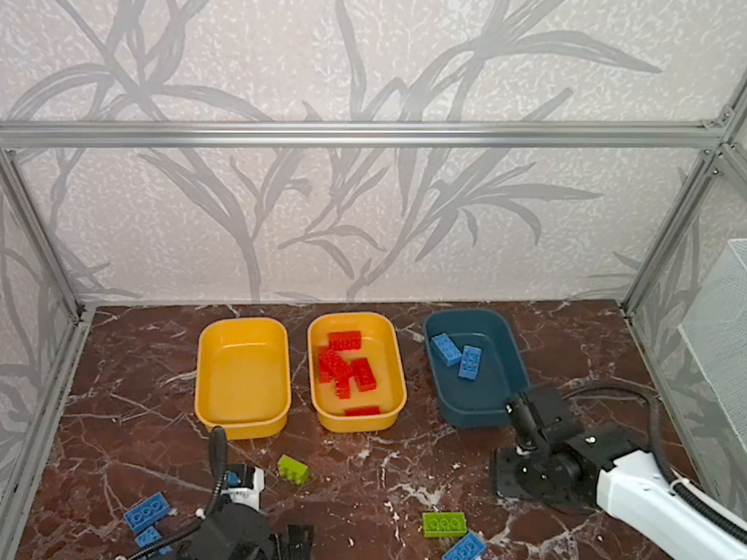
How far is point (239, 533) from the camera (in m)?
0.59
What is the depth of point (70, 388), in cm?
110.8
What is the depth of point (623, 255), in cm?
118.8
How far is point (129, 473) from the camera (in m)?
0.99
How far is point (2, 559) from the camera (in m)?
0.91
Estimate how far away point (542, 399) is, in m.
0.67
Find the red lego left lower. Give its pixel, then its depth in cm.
(347, 340), 114.6 cm
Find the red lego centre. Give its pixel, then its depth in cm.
(328, 359), 107.4 cm
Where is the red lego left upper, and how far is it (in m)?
(362, 369), 1.099 m
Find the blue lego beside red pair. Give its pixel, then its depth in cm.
(451, 354), 112.5 cm
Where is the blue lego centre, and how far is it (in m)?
(462, 554), 0.880 m
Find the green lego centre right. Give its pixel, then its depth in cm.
(435, 524), 91.1 cm
